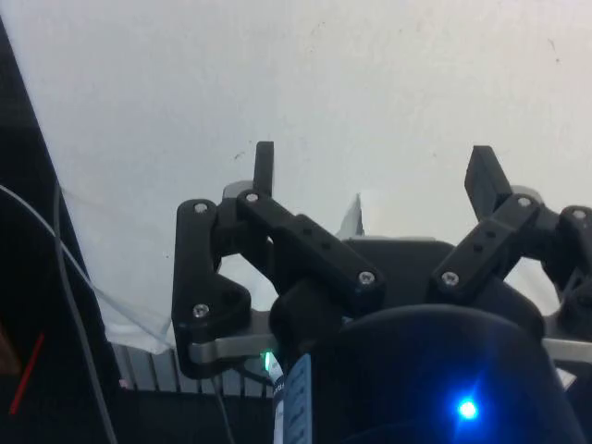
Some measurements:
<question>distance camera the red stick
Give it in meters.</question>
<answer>approx. 1.138m</answer>
